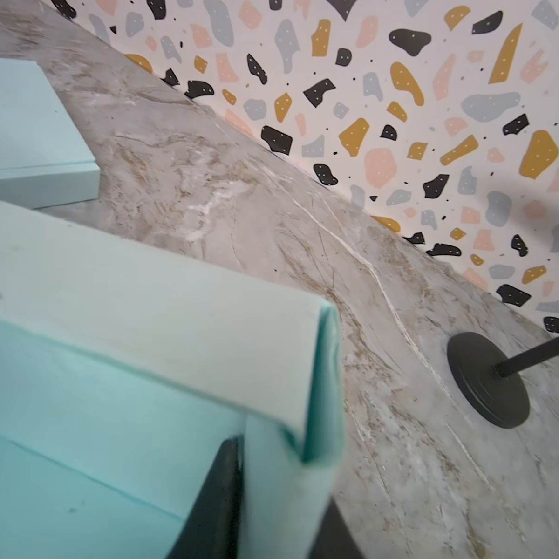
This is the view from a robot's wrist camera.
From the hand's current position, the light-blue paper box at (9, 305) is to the left.
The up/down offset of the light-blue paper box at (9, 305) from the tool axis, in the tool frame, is 45 mm up.
